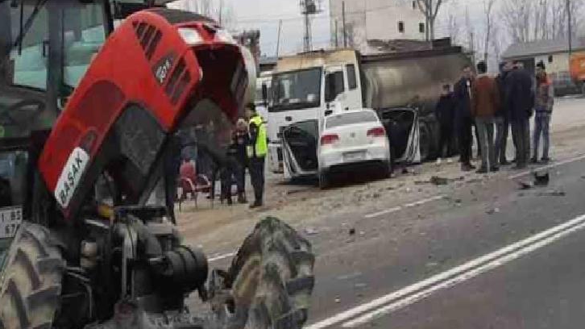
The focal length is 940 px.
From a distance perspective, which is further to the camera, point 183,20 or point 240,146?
point 240,146

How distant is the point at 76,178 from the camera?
14.3 feet

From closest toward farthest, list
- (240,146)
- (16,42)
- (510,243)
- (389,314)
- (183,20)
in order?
1. (183,20)
2. (16,42)
3. (389,314)
4. (510,243)
5. (240,146)

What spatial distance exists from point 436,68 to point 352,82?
4.26 metres

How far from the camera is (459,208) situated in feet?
45.5

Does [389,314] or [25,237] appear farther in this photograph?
[389,314]

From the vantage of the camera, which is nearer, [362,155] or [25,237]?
[25,237]

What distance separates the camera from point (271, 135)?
2283 cm

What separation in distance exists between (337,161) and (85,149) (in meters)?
15.4

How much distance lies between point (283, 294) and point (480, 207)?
9.49m

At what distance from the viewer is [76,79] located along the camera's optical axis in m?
4.90

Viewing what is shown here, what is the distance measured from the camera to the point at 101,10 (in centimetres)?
510

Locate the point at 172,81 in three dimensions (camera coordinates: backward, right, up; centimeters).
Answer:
(-390, -50, 35)

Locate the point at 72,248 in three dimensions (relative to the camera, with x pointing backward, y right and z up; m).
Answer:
(-4.61, -1.09, -0.42)

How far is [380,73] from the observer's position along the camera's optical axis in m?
23.6

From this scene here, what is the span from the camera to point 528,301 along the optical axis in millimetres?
7842

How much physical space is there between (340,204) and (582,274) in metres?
7.80

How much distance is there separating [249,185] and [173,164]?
62.6ft

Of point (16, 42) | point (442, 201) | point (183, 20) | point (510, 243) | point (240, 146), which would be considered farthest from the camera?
point (240, 146)

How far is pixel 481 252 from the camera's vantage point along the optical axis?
1008cm

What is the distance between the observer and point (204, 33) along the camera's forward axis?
395cm

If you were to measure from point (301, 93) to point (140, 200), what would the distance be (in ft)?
60.2

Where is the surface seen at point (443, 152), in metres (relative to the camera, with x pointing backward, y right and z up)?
(-23.69, 3.66, 0.28)
